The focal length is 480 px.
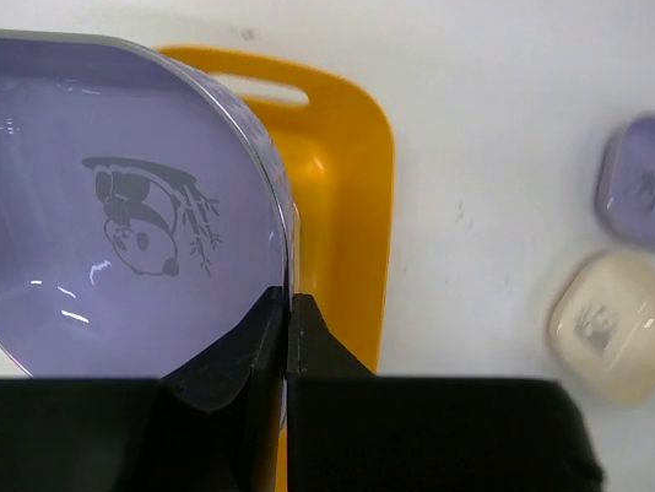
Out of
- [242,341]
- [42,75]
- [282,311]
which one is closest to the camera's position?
[242,341]

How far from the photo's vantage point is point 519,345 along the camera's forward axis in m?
0.511

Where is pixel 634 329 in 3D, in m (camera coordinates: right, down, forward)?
(0.346, 0.094, 0.552)

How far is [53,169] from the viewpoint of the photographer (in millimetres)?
183

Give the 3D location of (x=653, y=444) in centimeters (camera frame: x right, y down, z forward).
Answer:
(36.9, 22.5, 55.6)

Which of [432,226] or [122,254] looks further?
[432,226]

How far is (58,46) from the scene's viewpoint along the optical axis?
150 mm

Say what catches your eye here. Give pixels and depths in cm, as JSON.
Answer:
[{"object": "lavender rounded-square plate", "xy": [99, 217], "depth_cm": 18.8}, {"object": "cream plate", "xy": [612, 325], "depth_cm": 54.4}]

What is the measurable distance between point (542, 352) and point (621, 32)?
37.2cm

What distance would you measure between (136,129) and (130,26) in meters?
0.301

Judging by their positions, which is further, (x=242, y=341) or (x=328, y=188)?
(x=328, y=188)

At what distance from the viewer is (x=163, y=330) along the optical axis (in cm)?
19.6

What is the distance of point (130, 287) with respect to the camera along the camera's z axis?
0.197 metres

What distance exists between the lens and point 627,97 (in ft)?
1.821

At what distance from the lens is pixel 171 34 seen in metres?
0.419

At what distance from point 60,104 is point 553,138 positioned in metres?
0.497

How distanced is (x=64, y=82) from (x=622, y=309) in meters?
0.584

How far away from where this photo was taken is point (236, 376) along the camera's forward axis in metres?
0.081
